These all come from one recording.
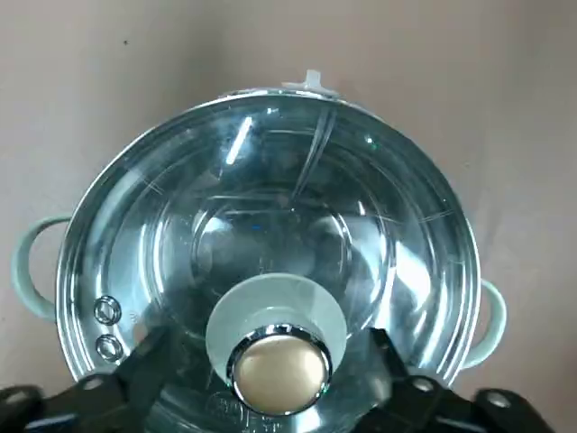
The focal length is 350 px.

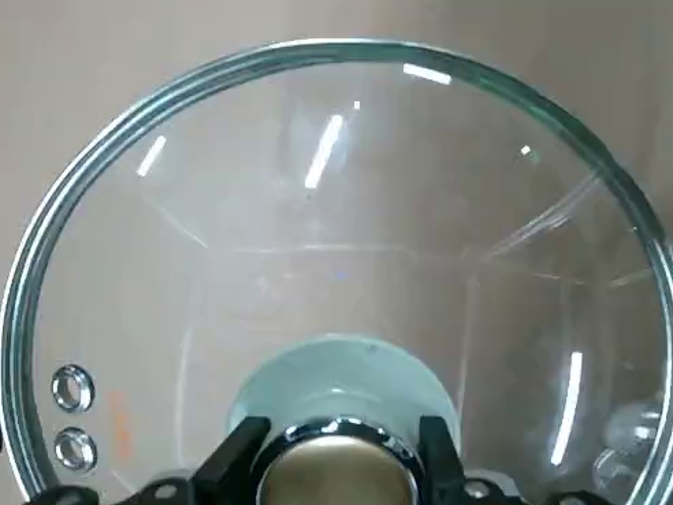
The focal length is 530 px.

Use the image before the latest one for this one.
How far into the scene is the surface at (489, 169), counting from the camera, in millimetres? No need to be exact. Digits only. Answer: 337
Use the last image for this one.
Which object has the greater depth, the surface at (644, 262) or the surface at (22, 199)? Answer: surface at (22, 199)
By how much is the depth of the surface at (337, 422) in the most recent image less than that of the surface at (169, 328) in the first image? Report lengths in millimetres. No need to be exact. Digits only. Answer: 81
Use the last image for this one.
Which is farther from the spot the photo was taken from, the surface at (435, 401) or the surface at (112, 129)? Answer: surface at (112, 129)
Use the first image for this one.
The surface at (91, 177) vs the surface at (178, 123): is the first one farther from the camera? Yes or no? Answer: yes
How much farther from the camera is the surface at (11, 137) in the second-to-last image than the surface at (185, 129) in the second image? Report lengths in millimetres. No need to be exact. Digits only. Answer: 94
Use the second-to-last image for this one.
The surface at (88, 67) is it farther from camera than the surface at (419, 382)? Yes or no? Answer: yes
